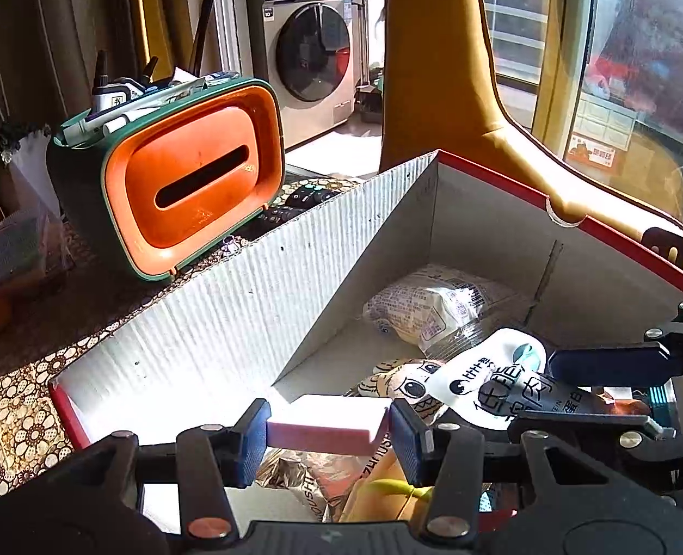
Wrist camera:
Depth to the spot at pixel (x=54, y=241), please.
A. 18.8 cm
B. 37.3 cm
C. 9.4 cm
B
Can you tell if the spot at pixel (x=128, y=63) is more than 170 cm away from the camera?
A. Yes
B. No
B
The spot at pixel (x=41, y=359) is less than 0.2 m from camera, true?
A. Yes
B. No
B
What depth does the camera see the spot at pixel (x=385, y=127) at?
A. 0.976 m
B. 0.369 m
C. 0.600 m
C
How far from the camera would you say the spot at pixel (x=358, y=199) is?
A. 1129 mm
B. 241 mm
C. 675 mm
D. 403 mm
B
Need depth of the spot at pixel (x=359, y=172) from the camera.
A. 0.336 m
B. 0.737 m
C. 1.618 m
C
